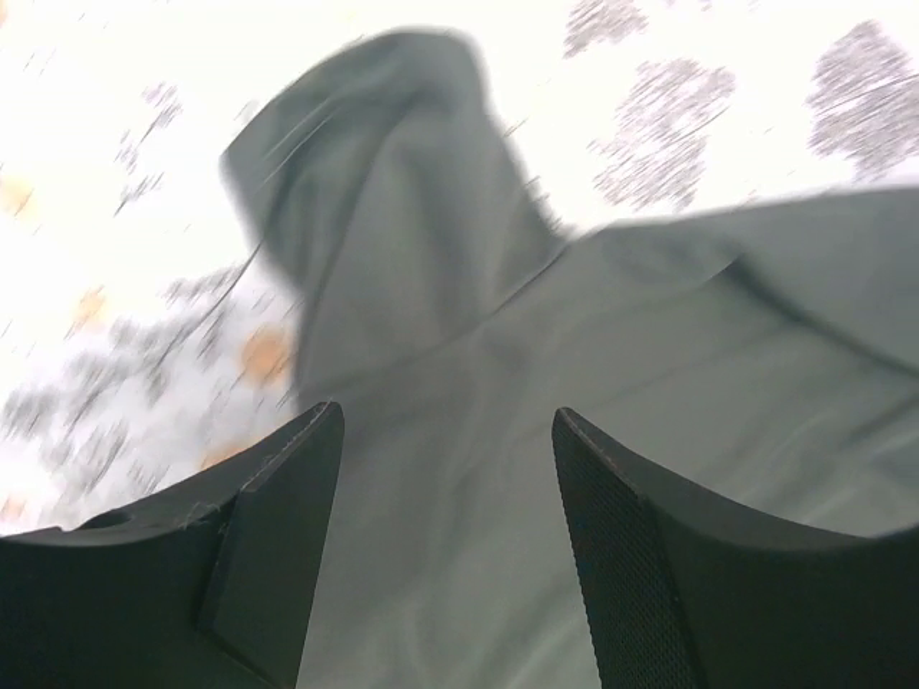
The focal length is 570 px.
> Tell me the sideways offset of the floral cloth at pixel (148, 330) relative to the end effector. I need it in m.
Probably 0.115 m left.
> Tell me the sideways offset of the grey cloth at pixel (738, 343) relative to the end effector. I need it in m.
Probably 0.126 m right.
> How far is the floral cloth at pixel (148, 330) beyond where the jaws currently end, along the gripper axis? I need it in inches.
Roughly 2.4 in ahead of the tips.
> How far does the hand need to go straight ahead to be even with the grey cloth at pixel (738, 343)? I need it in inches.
Something like 3.0 in.
